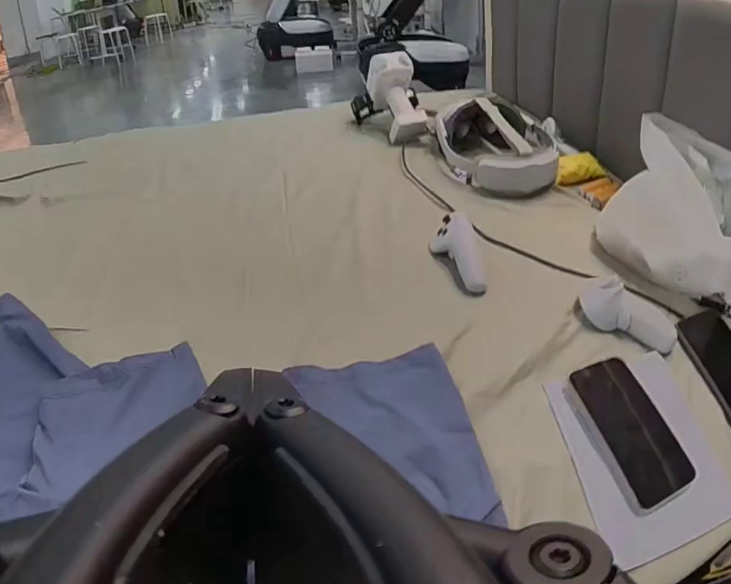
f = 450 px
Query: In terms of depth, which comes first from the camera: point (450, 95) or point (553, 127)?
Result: point (553, 127)
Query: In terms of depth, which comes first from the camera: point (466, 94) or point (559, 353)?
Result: point (559, 353)
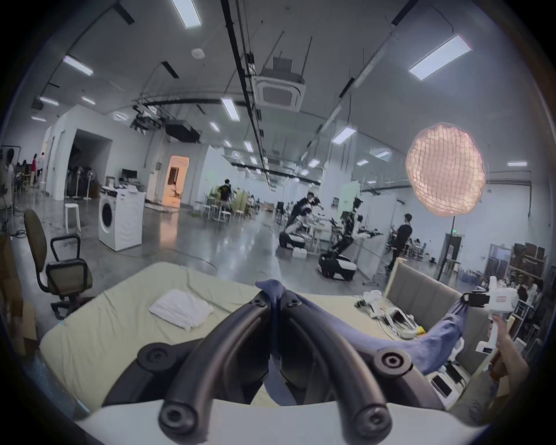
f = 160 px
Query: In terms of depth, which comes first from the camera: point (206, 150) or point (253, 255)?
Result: point (253, 255)
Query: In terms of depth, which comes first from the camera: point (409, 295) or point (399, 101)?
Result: point (409, 295)
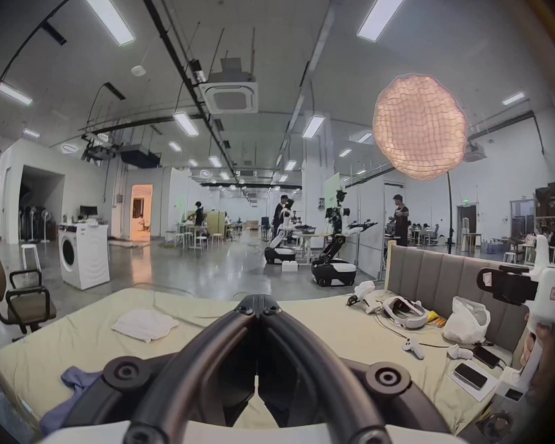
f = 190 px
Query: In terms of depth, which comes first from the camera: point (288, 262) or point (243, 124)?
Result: point (288, 262)
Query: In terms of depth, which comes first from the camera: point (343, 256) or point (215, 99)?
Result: point (215, 99)
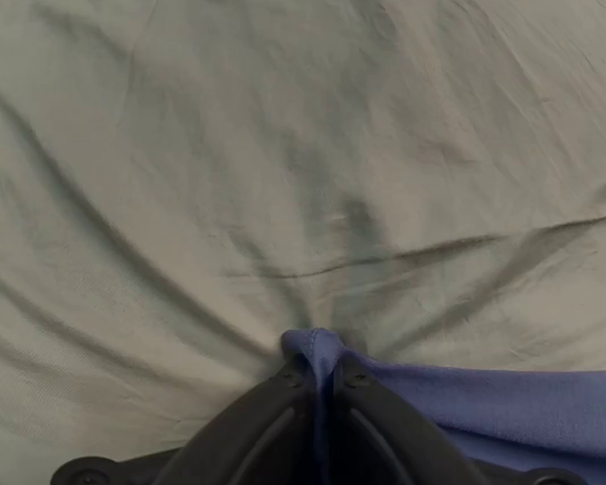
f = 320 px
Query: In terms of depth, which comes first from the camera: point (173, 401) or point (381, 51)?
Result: point (173, 401)
